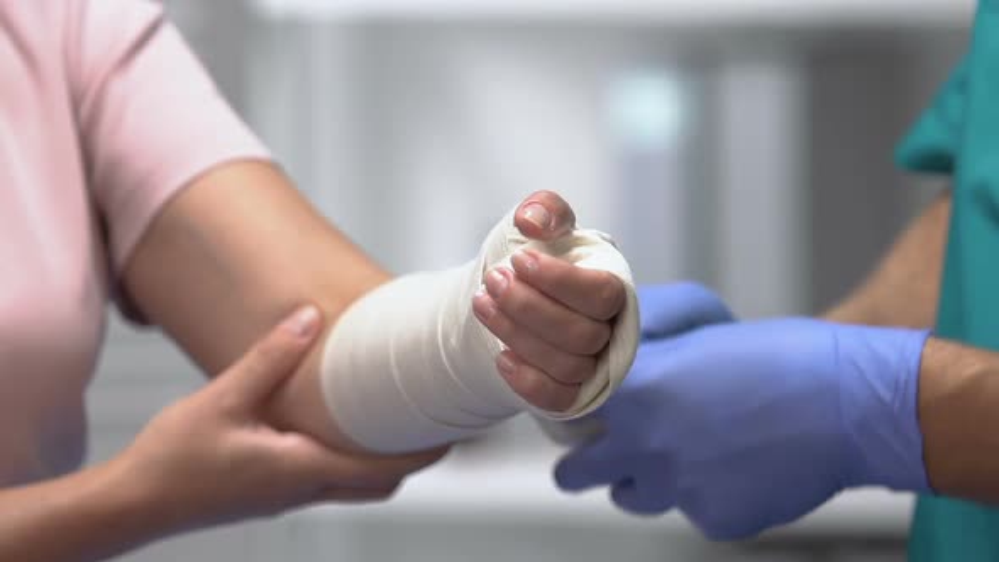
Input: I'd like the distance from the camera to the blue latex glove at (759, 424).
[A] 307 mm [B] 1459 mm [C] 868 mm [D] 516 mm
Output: [C] 868 mm
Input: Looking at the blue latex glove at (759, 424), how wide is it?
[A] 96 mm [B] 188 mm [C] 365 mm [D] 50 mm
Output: [A] 96 mm
